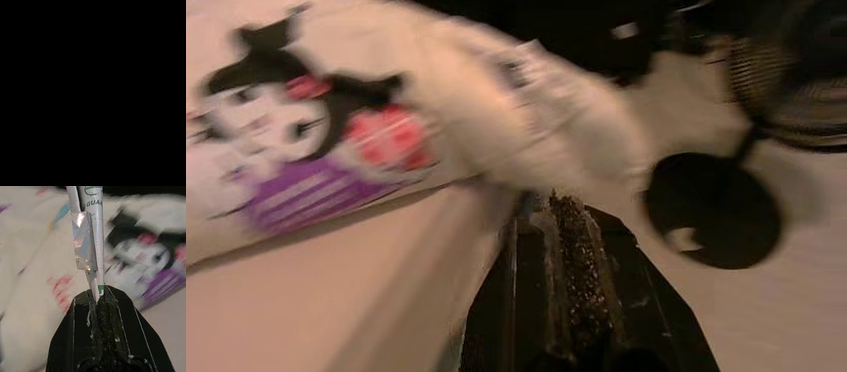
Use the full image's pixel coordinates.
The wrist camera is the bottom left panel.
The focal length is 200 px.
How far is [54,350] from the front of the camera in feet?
0.215

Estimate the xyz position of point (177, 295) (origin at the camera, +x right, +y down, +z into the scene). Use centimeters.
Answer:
(20.5, 4.0, 51.2)

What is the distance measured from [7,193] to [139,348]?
905 millimetres

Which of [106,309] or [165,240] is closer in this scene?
[106,309]

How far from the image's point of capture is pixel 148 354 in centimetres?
6.3

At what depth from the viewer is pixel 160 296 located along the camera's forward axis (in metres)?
0.471

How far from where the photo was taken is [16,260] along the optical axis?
1.870 feet

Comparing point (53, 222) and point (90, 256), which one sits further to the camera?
point (53, 222)

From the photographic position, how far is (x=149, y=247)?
0.463 metres

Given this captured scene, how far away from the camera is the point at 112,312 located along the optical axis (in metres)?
0.076

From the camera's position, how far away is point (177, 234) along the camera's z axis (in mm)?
466

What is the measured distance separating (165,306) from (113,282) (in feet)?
0.519

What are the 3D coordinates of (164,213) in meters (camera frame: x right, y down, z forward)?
(0.170, -0.155, 0.490)

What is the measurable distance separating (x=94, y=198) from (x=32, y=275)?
367 mm

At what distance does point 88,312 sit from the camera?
7.8cm

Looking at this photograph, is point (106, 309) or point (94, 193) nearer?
point (106, 309)

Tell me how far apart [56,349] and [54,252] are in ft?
1.442

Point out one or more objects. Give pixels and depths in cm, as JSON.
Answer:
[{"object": "thin white paper wrapper", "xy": [88, 230], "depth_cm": 9.7}]
